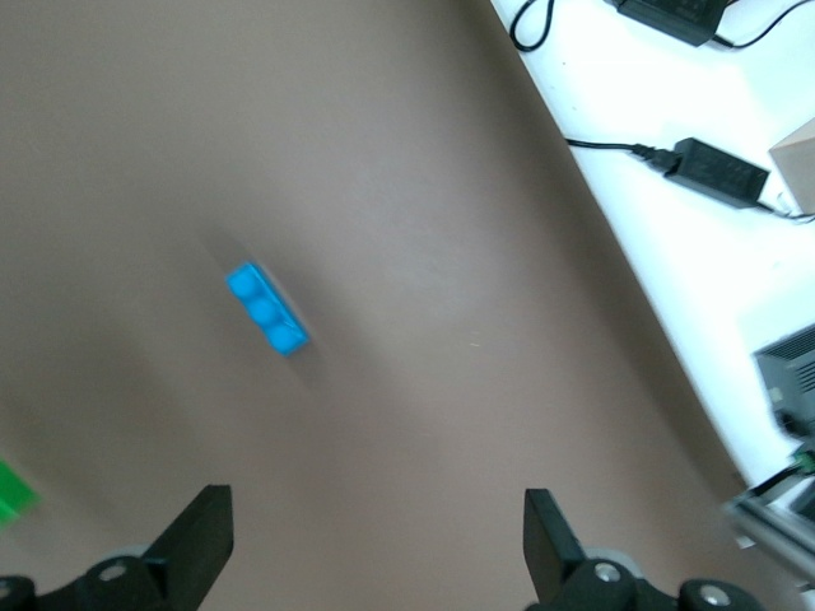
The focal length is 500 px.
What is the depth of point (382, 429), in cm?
56.8
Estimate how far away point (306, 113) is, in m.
0.52
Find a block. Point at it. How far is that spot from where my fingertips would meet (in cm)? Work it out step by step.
Where the fingertips would meet: pixel (380, 497), depth ≈ 16.4 cm
Block: pixel (247, 283), depth ≈ 48.8 cm
Forward = object depth - fingertip depth = 48.8 - 16.4 = 32.4 cm
Right of the fingertips ≈ -15.2 cm
Down from the fingertips ≈ -9.0 cm
Distance = sqrt(forward^2 + right^2 + down^2) = sqrt(32.4^2 + (-15.2)^2 + (-9.0)^2) = 36.9 cm
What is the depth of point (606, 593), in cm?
9.7
